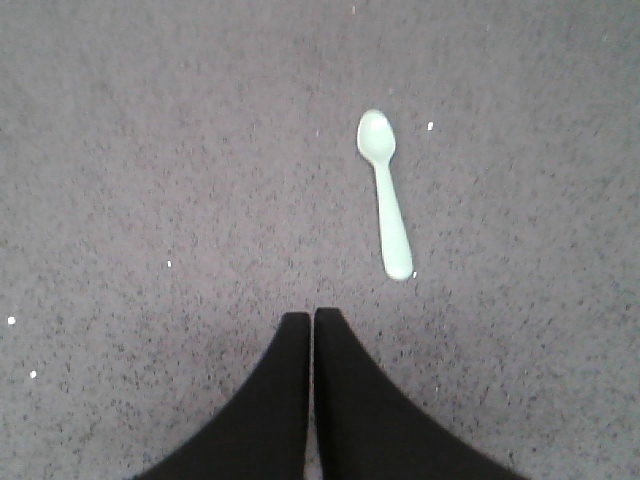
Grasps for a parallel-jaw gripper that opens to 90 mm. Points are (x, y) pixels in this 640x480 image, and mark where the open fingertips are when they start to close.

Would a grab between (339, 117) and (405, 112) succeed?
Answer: No

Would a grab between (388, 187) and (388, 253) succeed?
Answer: No

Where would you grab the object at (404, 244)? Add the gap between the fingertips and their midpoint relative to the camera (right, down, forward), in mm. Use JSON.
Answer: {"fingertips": [[363, 193], [405, 190]], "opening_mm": 36, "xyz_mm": [63, -22, 416]}

